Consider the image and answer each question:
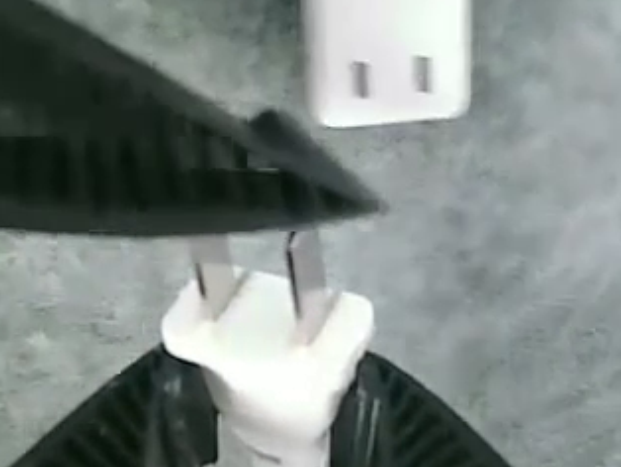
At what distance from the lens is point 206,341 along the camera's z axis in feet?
0.38

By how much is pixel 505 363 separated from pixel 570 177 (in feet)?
0.17

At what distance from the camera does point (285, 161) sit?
93 mm

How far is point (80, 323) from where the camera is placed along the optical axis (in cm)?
21.5

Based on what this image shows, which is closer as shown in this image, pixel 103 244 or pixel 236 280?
pixel 236 280

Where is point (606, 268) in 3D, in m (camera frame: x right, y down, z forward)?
(0.071, 0.008, 0.212)

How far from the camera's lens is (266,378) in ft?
0.36

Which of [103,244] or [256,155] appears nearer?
[256,155]

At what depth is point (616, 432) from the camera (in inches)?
9.19

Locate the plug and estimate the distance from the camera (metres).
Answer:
(267, 353), 0.112 metres

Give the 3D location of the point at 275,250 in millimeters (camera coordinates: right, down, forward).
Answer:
(-8, 4, 209)

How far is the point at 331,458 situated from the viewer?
113 mm

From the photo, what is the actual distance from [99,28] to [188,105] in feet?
0.35

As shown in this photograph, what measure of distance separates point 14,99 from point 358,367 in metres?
0.06

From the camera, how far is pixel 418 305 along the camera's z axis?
0.22 m

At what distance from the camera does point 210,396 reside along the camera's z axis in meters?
0.12

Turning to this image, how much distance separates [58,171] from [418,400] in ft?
0.18

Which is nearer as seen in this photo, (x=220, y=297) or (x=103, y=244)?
(x=220, y=297)
